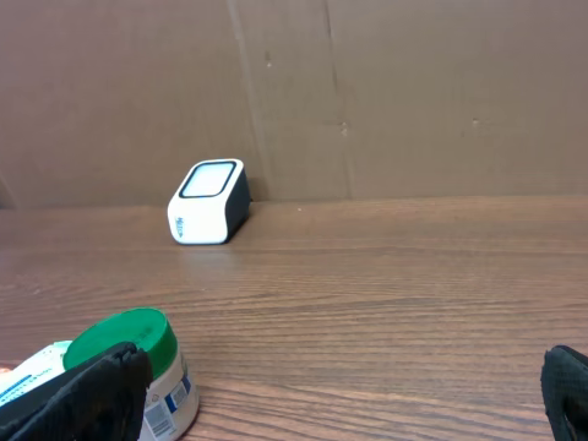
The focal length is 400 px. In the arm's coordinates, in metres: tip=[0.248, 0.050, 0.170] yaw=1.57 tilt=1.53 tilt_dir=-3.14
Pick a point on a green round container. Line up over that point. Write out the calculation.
Green round container: at (140, 326)
Where the gripper would land: below the picture
Error right in the picture ~ -0.163 m
Error up in the picture ~ 0.142 m
Picture right, in the arm's axes = (cos(yaw), sin(yaw)) = (cos(1.57), sin(1.57)) = (0.001, 1.000)
Picture up, in the arm's axes = (-sin(yaw), cos(yaw)) = (-1.000, 0.001)
Move = error right * picture right + error up * picture up = -0.163 * (0.001, 1.000) + 0.142 * (-1.000, 0.001) = (-0.142, -0.163) m
Target = tip + move = (0.248, 0.050) + (-0.142, -0.163) = (0.106, -0.113) m
Length of the move = sqrt((-0.142)**2 + (-0.163)**2) = 0.216 m
Lined up before moving (within 0.02 m)? 0.216 >= 0.02, so no
